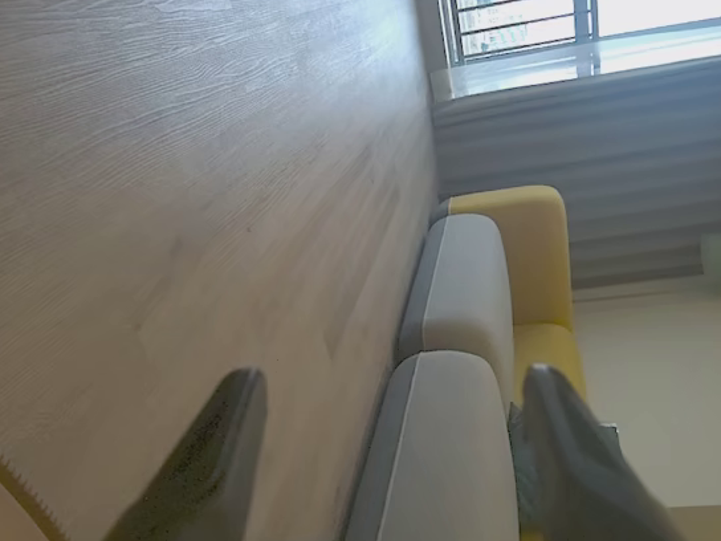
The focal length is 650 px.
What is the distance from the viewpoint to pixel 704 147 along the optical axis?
3.350 m

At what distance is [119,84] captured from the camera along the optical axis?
84.5 cm

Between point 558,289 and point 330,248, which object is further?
point 558,289

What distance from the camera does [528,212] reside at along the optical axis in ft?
9.542

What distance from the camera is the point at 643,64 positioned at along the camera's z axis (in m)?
3.264

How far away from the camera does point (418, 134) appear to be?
3.016 m

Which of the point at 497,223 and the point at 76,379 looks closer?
the point at 76,379

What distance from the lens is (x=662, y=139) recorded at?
337.6 cm

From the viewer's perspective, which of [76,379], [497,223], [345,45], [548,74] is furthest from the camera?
[548,74]

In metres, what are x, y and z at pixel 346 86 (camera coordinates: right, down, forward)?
(-0.038, -0.516, 1.885)

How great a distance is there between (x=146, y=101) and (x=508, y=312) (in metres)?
1.806

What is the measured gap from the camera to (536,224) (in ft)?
9.560

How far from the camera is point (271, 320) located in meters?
1.203

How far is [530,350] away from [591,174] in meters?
1.268

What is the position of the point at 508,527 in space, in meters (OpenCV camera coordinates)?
(0.365, 0.639, 1.565)

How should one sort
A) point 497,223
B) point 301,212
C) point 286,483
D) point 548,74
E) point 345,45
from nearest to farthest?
1. point 286,483
2. point 301,212
3. point 345,45
4. point 497,223
5. point 548,74

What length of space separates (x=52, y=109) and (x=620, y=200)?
3.334 meters

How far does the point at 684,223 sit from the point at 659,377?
105.9 cm

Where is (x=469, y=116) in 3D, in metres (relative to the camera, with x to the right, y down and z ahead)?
(0.584, -0.822, 3.509)

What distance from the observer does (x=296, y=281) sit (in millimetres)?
1343

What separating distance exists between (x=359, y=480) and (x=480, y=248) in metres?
1.218

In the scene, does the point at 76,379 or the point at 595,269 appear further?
the point at 595,269

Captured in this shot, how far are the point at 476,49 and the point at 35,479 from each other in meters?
3.348
